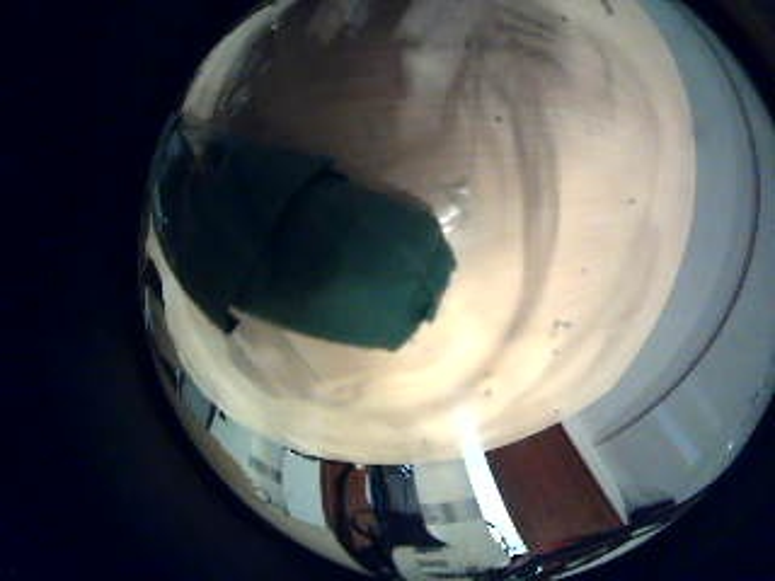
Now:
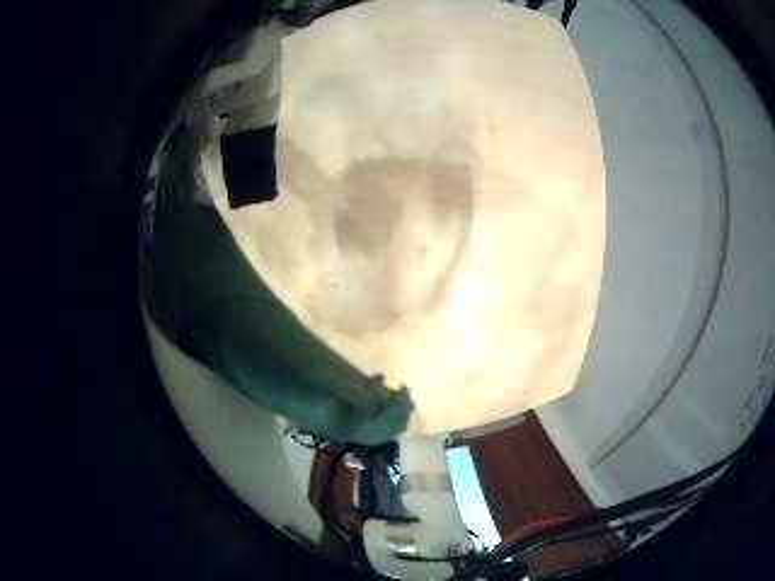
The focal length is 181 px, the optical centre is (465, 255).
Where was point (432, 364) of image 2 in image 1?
[462, 421]
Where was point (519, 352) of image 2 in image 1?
[591, 373]
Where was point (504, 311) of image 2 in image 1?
[601, 324]
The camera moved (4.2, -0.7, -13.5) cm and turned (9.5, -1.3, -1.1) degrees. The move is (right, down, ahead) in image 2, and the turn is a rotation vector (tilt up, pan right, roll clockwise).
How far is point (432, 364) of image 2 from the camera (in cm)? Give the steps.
Same point in image 1: (462, 421)
Lens distortion: too large to triangulate
Estimated depth ≈ 21.5 cm
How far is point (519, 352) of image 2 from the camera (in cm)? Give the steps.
Same point in image 1: (591, 373)
Lens distortion: too large to triangulate
Estimated depth ≈ 24.4 cm
